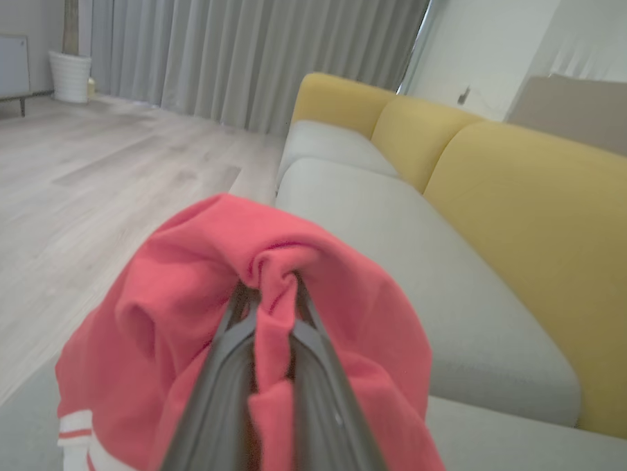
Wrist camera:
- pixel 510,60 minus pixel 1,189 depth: 56.8 cm
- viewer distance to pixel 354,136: 230.9 cm
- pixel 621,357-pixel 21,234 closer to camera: pixel 621,357
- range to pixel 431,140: 158.1 cm
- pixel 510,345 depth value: 60.6 cm
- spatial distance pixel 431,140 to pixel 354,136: 80.4 cm
